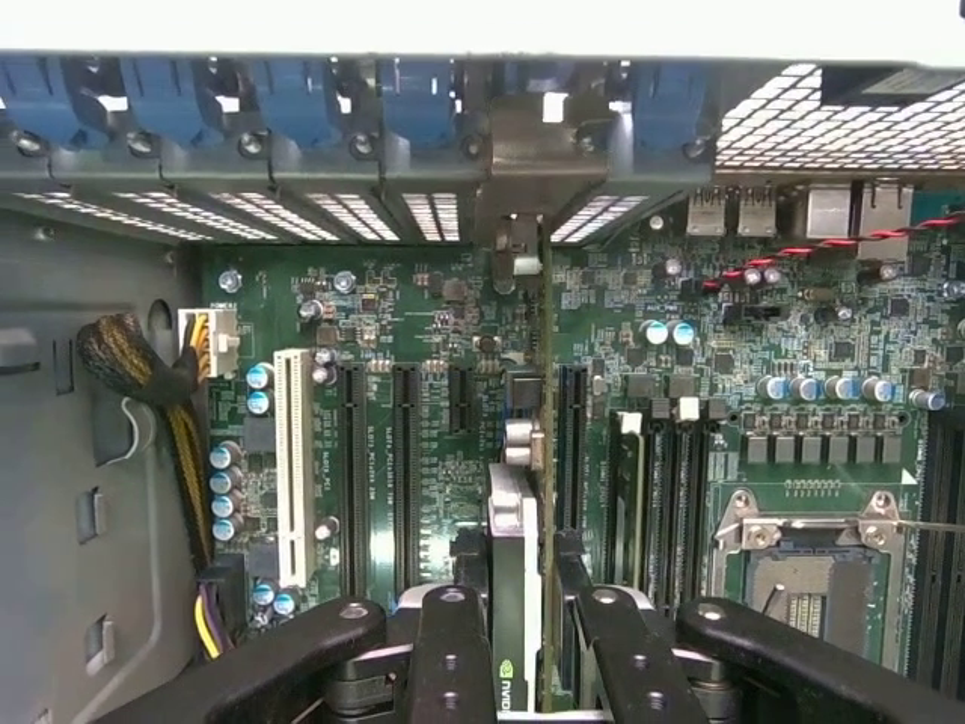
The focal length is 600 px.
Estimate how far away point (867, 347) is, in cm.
22.5
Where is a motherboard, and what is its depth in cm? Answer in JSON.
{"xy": [739, 429], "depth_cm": 22.7}
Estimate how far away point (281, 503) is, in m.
0.213
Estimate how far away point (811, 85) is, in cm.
11.7
